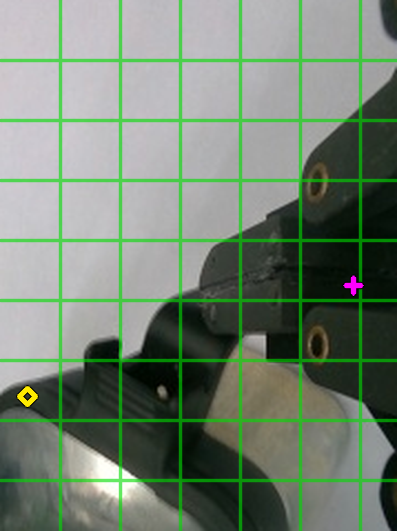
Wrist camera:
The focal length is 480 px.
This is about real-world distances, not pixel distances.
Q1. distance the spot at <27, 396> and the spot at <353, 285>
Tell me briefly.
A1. Somewhere around 76 mm.

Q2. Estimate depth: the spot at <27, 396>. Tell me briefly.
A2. Estimated at 108 mm.

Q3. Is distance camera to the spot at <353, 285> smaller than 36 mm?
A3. Nope.

